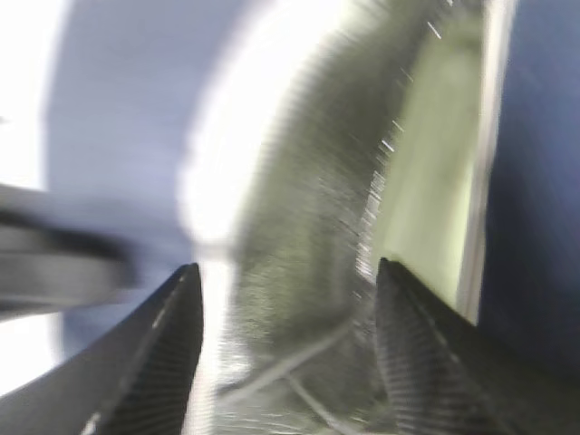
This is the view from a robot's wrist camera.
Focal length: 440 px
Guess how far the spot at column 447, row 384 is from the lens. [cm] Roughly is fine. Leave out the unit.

7

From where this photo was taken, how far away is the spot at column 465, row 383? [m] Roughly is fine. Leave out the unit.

0.07

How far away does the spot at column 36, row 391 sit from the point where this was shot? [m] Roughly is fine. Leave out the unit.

0.07

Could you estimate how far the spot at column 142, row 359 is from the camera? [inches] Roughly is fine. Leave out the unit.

3

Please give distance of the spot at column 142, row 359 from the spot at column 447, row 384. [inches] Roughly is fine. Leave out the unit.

2

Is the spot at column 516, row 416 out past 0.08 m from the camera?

no

